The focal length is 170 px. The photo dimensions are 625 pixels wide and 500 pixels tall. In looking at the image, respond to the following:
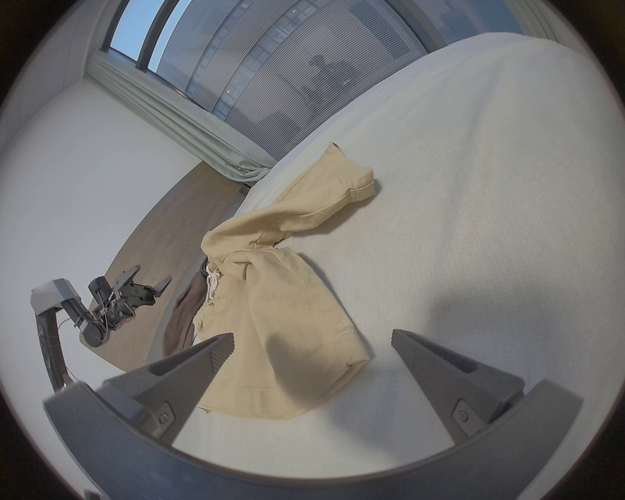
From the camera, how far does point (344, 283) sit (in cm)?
11.5

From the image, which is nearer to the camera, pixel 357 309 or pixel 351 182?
pixel 357 309

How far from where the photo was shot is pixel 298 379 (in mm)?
89

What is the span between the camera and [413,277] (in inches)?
3.19

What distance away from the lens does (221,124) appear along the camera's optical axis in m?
0.916

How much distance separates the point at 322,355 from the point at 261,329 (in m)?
0.051

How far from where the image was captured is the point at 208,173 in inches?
42.48

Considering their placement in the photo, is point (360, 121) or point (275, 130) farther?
point (275, 130)

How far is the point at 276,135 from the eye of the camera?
1080mm

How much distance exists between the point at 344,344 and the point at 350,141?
31.2 centimetres

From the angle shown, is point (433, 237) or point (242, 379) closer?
point (433, 237)

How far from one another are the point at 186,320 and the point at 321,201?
0.468 metres

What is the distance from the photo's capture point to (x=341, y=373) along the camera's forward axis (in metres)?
0.078

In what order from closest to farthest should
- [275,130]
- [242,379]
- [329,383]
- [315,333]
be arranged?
[329,383] → [315,333] → [242,379] → [275,130]

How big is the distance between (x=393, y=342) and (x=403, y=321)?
0.012m

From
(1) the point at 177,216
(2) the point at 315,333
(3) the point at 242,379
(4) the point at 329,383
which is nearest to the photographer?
(4) the point at 329,383

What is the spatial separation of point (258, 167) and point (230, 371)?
1.290 metres

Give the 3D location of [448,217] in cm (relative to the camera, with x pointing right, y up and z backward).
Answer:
(7.8, 1.9, -8.0)

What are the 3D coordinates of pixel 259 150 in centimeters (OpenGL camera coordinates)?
(-38.3, 72.4, -108.3)

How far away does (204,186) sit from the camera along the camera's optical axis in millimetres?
1043

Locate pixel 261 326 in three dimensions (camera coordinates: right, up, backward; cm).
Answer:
(-3.8, -5.7, -11.8)

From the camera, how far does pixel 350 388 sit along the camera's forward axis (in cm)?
7.2

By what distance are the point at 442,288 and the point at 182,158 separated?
1.568 m
